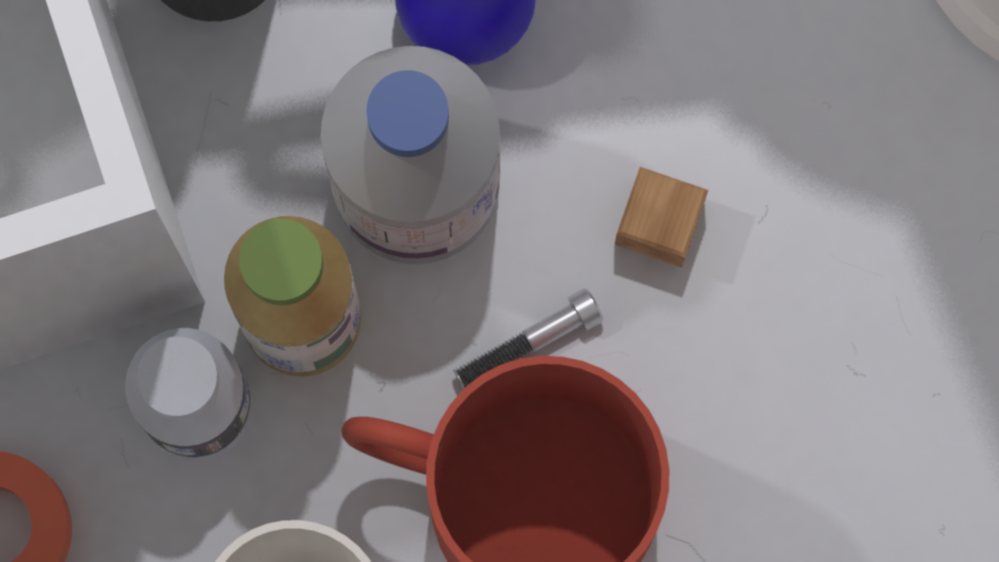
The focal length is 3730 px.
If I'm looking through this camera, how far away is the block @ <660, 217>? About 1.48 m.
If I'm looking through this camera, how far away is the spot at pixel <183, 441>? About 1.42 m.
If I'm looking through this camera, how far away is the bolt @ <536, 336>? About 1.49 m.
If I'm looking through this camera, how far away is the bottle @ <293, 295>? About 1.35 m.
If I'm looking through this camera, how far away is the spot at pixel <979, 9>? About 1.48 m.
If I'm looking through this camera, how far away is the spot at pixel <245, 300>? About 1.38 m.
